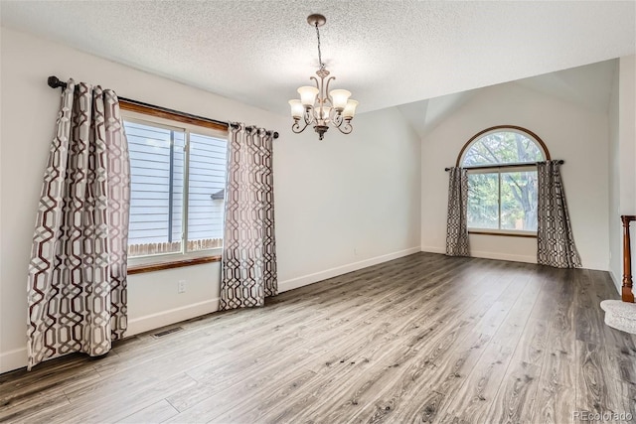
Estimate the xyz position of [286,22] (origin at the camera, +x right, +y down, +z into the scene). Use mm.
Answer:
(-212, -1283, 2064)

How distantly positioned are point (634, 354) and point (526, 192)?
190 inches

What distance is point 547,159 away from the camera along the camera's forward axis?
6.04 meters

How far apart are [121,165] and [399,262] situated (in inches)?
200

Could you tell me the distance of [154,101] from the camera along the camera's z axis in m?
2.90

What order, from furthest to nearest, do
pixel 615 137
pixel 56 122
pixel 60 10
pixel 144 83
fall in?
pixel 615 137
pixel 144 83
pixel 56 122
pixel 60 10

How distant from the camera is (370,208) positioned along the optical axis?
5.80 m

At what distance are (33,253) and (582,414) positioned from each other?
141 inches

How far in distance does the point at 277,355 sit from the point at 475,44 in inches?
111

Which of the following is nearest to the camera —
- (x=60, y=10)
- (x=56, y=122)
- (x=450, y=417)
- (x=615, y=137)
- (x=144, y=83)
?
(x=450, y=417)

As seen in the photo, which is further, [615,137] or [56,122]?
[615,137]

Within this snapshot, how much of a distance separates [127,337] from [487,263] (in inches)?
240

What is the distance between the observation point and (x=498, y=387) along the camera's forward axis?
1938mm

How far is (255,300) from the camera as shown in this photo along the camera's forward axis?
11.6ft

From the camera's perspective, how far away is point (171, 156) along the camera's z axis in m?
3.04

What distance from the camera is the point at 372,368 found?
2180mm

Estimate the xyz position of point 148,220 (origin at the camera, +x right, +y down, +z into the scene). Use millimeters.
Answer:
(-1609, 85, 2900)

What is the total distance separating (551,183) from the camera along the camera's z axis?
5.94 m

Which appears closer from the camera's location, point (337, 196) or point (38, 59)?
point (38, 59)

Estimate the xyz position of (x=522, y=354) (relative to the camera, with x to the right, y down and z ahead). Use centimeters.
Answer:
(159, 111, 237)

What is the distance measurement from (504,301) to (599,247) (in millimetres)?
3480

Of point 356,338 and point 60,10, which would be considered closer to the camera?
point 60,10

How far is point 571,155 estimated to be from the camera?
5.83 metres
